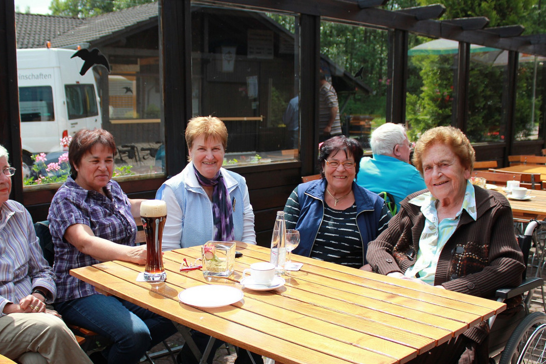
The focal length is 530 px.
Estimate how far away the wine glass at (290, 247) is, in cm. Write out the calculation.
Edge pixels: (294, 229), (293, 270)
Actual size ≈ 17.7 cm
Size in pixels = sqrt((294 - 293)^2 + (270 - 229)^2) = 41 px
Distance = focal length * actual size / size in pixels = 530 * 17.7 / 41 = 228.8 cm
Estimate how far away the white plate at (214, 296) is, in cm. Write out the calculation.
Edge pixels: (178, 296), (243, 296)
Actual size ≈ 24.2 cm
Size in pixels = 243 - 178 = 65 px
Distance = focal length * actual size / size in pixels = 530 * 24.2 / 65 = 197.3 cm
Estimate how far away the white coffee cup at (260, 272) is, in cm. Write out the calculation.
Edge pixels: (242, 273), (275, 273)
Actual size ≈ 12.6 cm
Size in pixels = 275 - 242 = 33 px
Distance = focal length * actual size / size in pixels = 530 * 12.6 / 33 = 202.4 cm
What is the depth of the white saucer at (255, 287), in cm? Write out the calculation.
Edge pixels: (240, 283), (285, 281)
Actual size ≈ 17.9 cm
Size in pixels = sqrt((285 - 240)^2 + (283 - 281)^2) = 45 px
Distance = focal length * actual size / size in pixels = 530 * 17.9 / 45 = 210.8 cm
